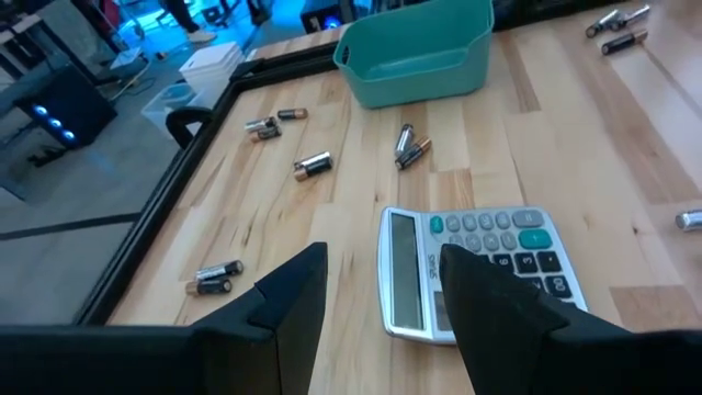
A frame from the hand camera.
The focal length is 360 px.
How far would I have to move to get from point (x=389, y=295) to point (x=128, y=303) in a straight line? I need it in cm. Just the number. 31.7
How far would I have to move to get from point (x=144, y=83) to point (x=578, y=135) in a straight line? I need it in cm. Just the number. 404.6
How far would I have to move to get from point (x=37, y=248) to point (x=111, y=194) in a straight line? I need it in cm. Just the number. 49.8
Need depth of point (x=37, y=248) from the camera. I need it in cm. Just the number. 212.4
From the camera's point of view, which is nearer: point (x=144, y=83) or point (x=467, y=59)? point (x=467, y=59)
